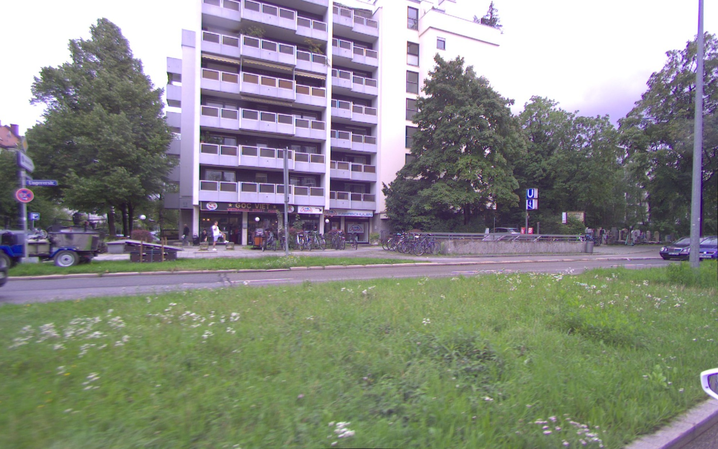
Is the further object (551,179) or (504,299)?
(551,179)

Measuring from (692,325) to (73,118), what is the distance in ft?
107

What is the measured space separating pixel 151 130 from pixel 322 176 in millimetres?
13976

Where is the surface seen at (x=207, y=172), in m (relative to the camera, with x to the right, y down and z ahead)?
(-12.82, -4.38, 30.63)

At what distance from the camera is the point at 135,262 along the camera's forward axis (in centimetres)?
1306

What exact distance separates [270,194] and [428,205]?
41.9 feet

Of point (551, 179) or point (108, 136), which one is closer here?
point (108, 136)

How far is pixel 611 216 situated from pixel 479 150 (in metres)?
30.9

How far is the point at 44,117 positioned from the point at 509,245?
33.4m

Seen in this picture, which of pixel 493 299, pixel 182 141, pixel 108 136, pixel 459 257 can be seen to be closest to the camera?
pixel 493 299

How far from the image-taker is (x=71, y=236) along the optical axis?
12.6 m

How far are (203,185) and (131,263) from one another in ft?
56.6

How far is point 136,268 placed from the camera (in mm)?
12252

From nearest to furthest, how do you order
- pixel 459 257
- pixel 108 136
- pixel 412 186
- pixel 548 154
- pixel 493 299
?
pixel 493 299 < pixel 459 257 < pixel 108 136 < pixel 412 186 < pixel 548 154

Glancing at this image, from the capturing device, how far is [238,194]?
29.1 metres

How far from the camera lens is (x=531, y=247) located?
2296 centimetres

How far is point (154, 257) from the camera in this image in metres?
13.8

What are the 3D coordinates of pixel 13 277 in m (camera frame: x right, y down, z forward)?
(-6.42, 0.89, 6.79)

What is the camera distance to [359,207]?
121ft

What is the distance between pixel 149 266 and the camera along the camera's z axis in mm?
12520

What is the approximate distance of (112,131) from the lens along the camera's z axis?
25.0 m

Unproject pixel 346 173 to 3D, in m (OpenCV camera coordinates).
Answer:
(-1.48, -5.00, 35.53)

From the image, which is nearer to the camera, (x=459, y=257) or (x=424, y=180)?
(x=459, y=257)
